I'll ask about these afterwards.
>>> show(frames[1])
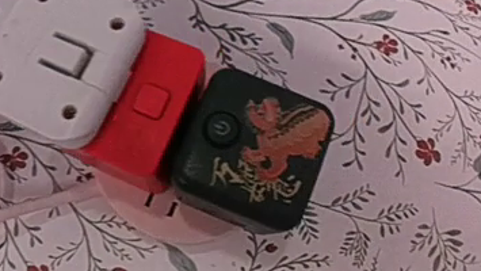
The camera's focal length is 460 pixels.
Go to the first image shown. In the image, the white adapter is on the left.
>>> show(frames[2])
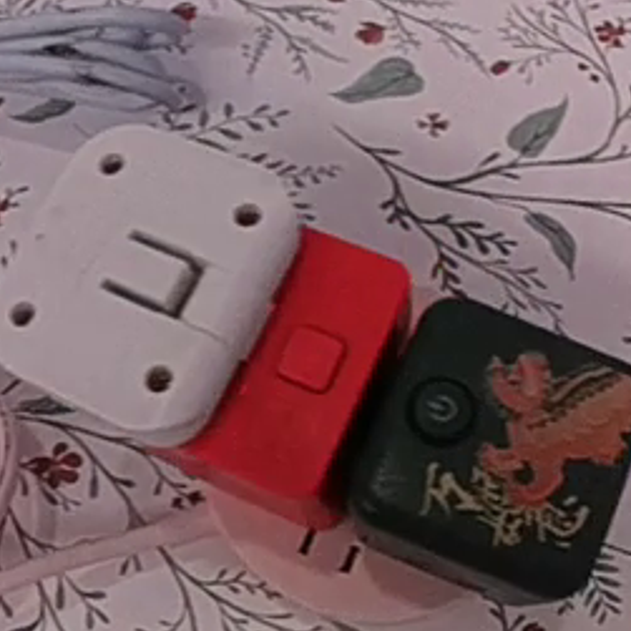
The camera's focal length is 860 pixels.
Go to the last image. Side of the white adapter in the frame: left.
